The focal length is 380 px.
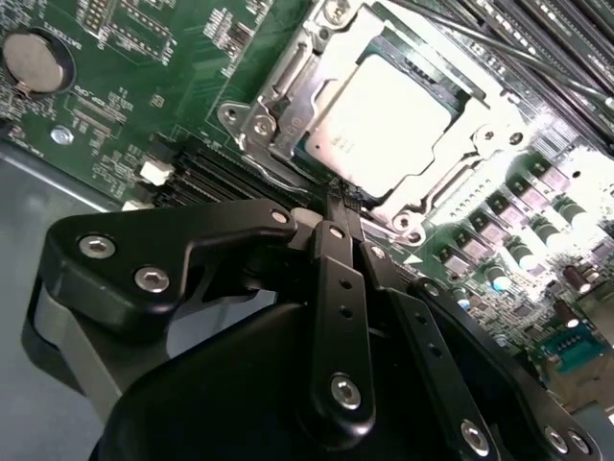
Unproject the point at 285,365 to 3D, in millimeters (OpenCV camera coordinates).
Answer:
(-4, 26, 72)

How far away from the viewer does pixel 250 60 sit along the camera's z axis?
13.4cm

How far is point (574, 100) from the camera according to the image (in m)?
0.134

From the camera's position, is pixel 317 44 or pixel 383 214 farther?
pixel 383 214

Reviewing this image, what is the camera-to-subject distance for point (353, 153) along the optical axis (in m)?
0.143

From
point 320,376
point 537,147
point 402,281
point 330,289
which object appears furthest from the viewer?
point 537,147

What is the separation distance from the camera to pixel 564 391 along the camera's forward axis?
191 millimetres

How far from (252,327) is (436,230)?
0.115 m

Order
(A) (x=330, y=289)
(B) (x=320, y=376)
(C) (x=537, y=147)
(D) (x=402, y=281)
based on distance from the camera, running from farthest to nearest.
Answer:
(C) (x=537, y=147)
(D) (x=402, y=281)
(A) (x=330, y=289)
(B) (x=320, y=376)

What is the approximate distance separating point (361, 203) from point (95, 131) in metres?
0.111

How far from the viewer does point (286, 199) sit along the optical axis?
162mm

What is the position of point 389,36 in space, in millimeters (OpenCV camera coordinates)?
(28, -63, 125)

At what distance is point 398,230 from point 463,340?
0.067m

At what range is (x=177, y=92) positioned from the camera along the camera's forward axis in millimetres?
141

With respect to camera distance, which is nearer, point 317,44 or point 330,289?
point 330,289

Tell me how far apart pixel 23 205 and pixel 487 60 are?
0.188m

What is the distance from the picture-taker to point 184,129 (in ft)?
0.487

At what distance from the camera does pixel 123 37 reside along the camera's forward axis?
13.2 cm

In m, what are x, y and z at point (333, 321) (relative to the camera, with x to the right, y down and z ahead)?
(0.006, 0.019, 0.078)

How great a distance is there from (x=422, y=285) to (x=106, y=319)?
0.089 metres

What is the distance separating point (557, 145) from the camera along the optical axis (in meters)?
0.146

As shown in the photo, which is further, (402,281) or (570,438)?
(402,281)

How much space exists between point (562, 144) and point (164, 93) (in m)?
0.153
